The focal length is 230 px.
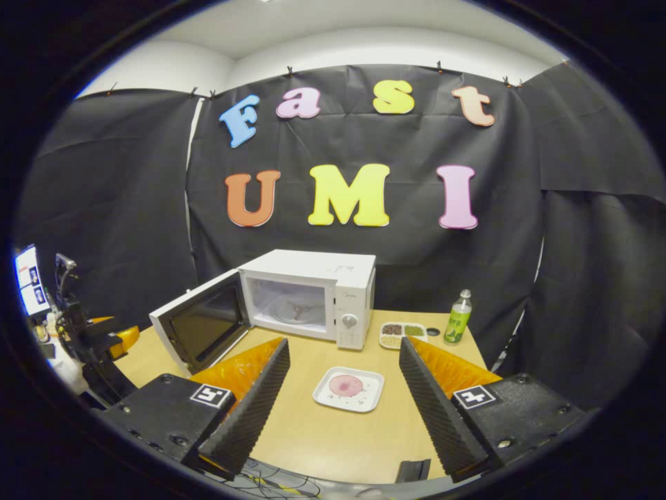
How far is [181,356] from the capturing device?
0.396 meters

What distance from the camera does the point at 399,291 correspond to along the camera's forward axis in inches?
37.95

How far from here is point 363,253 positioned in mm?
983

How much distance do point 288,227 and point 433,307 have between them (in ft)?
2.668

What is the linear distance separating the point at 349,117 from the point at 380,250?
0.728 m

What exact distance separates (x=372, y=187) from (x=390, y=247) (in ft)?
1.015

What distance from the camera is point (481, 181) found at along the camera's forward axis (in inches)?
29.11

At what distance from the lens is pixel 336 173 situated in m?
0.946

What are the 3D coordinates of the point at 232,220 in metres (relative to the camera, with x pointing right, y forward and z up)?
(-0.538, 1.082, 0.180)

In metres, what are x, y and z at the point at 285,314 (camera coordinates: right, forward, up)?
(-0.180, 0.783, -0.271)

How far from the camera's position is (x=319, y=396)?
42.2cm

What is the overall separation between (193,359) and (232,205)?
878mm

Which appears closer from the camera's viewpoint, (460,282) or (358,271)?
(358,271)

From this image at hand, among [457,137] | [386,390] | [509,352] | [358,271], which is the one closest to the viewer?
[386,390]

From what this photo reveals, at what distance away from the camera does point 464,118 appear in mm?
690

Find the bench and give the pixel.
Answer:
(337, 437)

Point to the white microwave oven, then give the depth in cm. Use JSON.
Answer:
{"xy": [309, 295], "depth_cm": 83.0}

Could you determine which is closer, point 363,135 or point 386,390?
point 386,390

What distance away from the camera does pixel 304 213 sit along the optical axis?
39.92 inches
